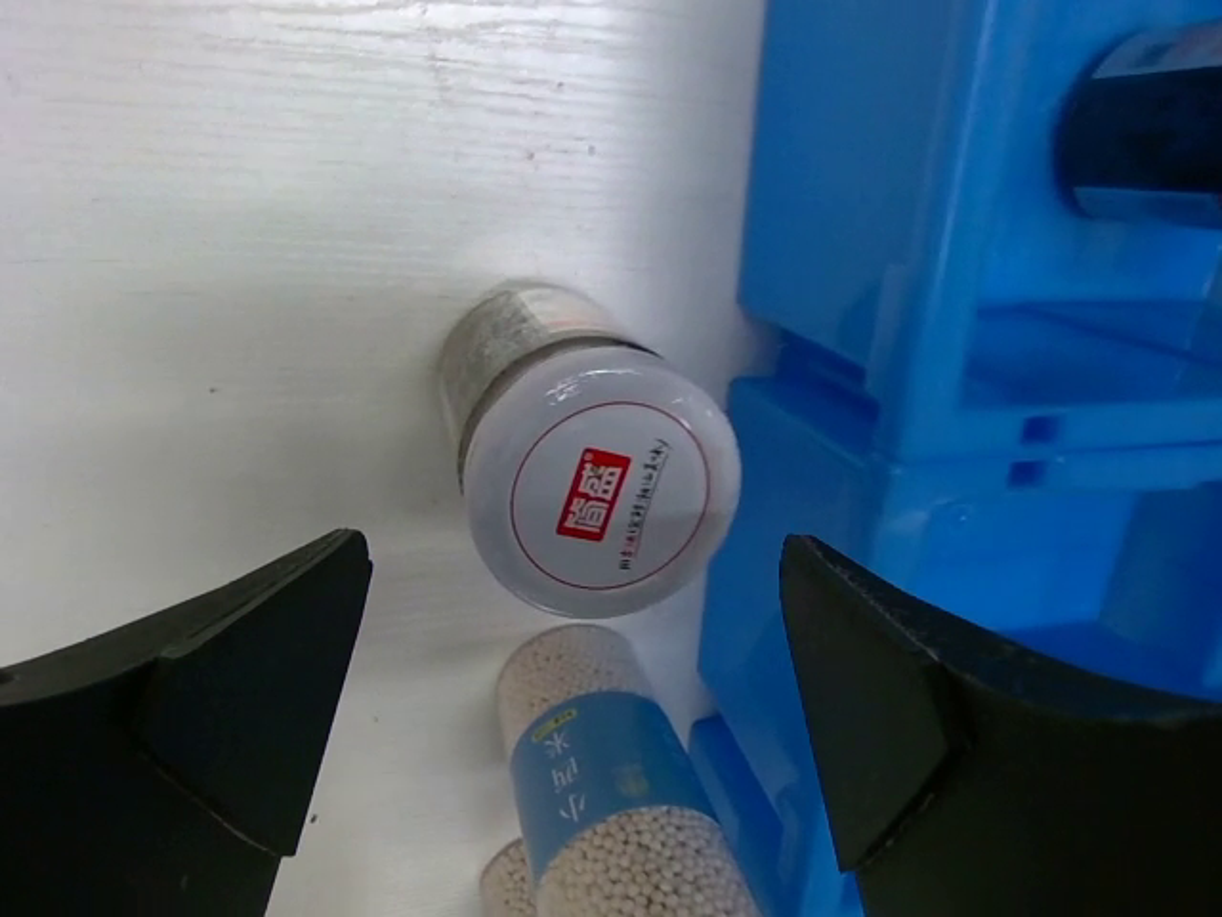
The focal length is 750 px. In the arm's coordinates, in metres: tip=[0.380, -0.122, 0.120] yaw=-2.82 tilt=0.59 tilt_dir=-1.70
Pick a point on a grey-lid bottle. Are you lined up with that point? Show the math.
Grey-lid bottle: at (604, 480)
Where the gripper would land: (555, 524)
Error right in the image ≈ 0.010 m
Error up in the image ≈ 0.009 m
Image right, in the arm's axes = (cos(yaw), sin(yaw)) = (cos(-2.82), sin(-2.82)) = (-0.949, -0.316)
Image up, in the arm's axes = (-sin(yaw), cos(yaw)) = (0.316, -0.949)
Move = error right × image right + error up × image up = 0.010 × (-0.949, -0.316) + 0.009 × (0.316, -0.949) = (-0.007, -0.012) m
Target = tip + move = (0.380, -0.122) + (-0.007, -0.012) = (0.373, -0.134) m
Length of the move = √((-0.007)² + (-0.012)²) = 0.014 m
Lined up (within 0.02 m)? 0.014 < 0.02, so yes
